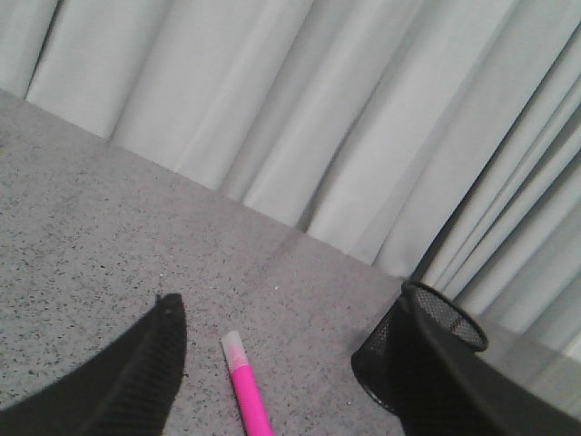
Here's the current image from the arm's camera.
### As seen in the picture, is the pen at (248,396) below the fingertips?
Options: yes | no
yes

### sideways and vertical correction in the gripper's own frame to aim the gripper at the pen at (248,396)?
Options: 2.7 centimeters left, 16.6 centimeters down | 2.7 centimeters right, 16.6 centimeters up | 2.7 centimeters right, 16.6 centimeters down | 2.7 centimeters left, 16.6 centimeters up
2.7 centimeters left, 16.6 centimeters down

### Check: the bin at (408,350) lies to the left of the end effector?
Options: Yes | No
No

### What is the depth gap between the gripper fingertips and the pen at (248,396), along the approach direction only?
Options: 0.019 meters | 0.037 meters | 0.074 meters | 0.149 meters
0.149 meters

